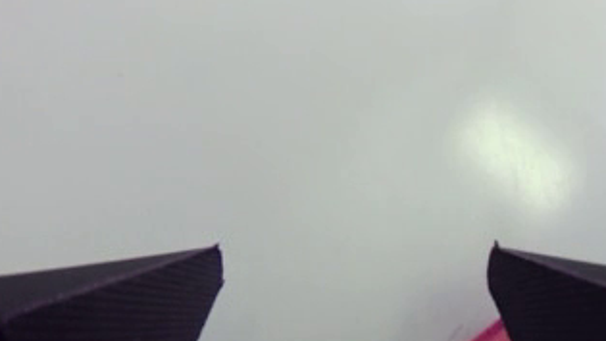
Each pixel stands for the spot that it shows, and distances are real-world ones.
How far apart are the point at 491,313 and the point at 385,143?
0.084 m

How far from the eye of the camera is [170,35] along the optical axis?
216 mm

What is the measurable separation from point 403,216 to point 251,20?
0.129 m

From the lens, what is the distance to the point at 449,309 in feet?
0.503

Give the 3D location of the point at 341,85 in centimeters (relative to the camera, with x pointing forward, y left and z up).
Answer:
(20.1, -1.8, 3.9)

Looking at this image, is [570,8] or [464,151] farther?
[570,8]

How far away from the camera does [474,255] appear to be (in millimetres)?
163

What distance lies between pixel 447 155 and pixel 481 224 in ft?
0.113

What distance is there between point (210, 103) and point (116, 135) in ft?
0.154

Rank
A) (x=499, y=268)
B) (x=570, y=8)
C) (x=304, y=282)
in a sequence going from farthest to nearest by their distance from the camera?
(x=570, y=8), (x=304, y=282), (x=499, y=268)

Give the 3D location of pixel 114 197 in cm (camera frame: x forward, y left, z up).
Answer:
(17.5, 8.1, -1.2)

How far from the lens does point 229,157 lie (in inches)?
7.23

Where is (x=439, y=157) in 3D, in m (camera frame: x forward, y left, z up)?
(0.183, -0.059, 0.006)

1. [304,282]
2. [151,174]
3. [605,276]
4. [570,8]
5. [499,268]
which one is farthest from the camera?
[570,8]

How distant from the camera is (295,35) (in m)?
0.216

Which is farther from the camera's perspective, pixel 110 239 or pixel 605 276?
pixel 110 239

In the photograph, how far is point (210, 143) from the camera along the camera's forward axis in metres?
0.187

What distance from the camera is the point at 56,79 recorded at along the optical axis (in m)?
0.205

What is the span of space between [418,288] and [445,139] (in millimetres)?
69

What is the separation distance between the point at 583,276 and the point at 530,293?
0.066ft

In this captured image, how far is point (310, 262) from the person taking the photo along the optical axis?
163 mm

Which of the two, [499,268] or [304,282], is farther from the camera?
[304,282]

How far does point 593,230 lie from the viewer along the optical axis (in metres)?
0.165
